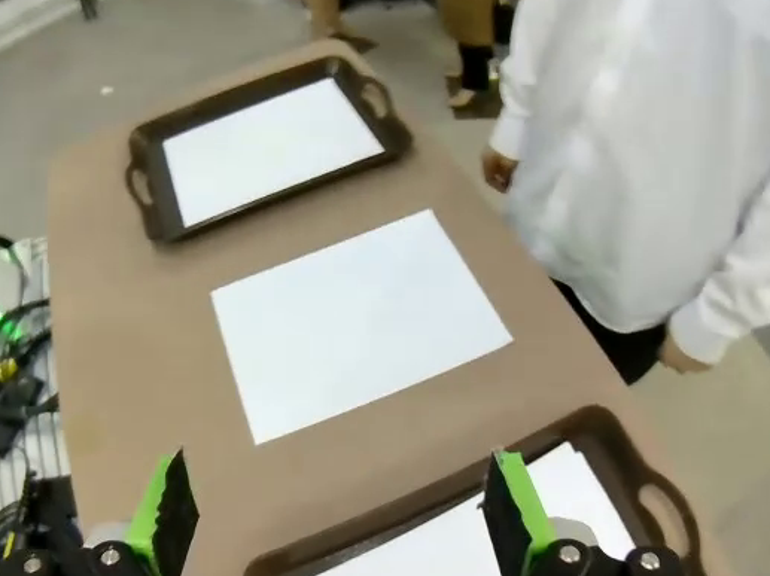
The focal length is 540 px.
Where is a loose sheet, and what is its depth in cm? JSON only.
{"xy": [361, 322], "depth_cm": 60.0}
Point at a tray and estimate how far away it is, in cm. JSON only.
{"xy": [347, 546], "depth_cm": 46.5}
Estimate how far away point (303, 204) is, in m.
0.71
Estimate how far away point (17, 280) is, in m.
0.85
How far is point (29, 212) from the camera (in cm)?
218.9
